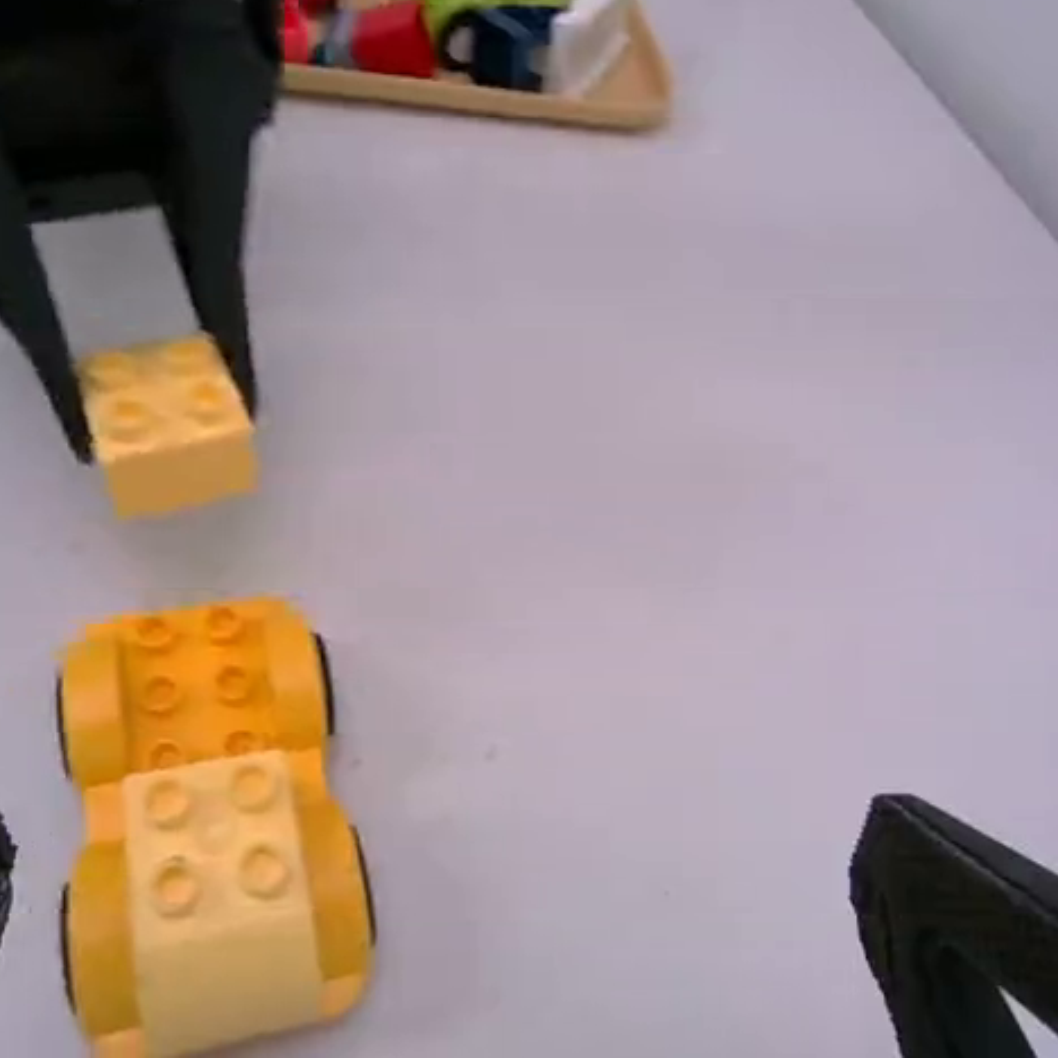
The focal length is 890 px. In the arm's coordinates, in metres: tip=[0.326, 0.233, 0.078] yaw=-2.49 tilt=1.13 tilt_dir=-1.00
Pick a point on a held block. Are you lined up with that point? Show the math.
Held block: at (168, 430)
Spot straight below the gripper: (356, 1012)
Offset right in the image ≈ -0.049 m
Offset up in the image ≈ 0.097 m
Image right, in the arm's axes = (cos(yaw), sin(yaw)) = (cos(-2.49), sin(-2.49)) = (-0.795, -0.606)
Image up, in the arm's axes = (-sin(yaw), cos(yaw)) = (0.606, -0.795)
Move = offset right · image right + offset up · image up = -0.049 · (-0.795, -0.606) + 0.097 · (0.606, -0.795) = (0.098, -0.047) m
Target = tip + move = (0.326, 0.233) + (0.098, -0.047) = (0.424, 0.186) m
Distance to move = √(0.098² + (-0.047)²) = 0.109 m
Lined up (within 0.02 m)? 0.109 ≥ 0.02, so no
